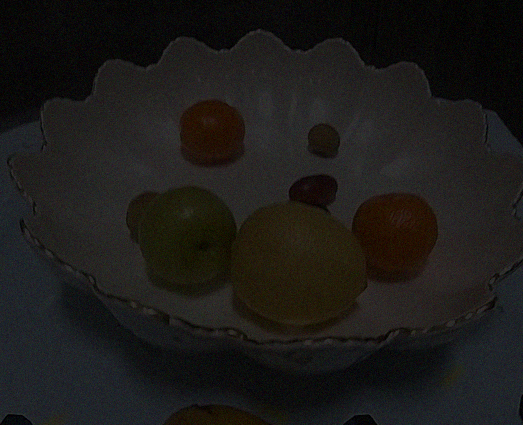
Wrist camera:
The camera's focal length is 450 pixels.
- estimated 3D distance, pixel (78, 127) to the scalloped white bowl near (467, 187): 0.24 m
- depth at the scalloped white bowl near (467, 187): 0.25 m
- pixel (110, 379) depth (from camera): 0.18 m
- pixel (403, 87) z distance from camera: 0.31 m
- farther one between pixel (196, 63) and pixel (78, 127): Pixel (196, 63)
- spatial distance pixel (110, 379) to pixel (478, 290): 0.17 m
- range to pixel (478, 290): 0.17 m
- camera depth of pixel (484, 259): 0.20 m
